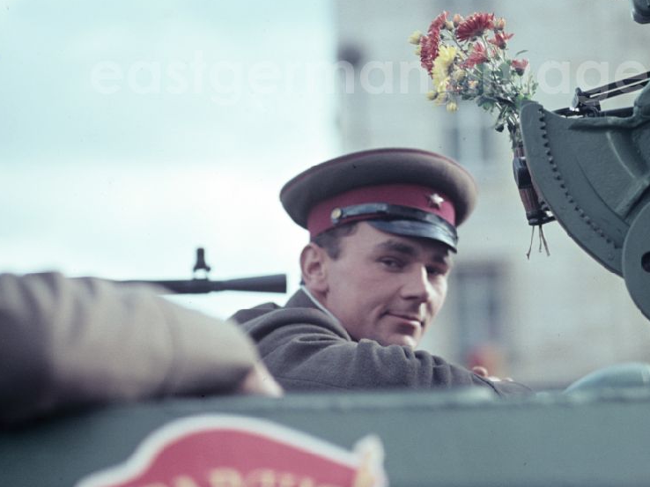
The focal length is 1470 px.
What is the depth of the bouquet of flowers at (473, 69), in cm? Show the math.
Endpoints: (495, 14), (496, 130)
True size ≈ 24.5 cm
Size in pixels = √((496 − 495)² + (130 − 14)²) = 116 px
Distance from the camera = focal length × true size ÷ size in pixels = 1470 × 24.5 ÷ 116 = 310.5 cm
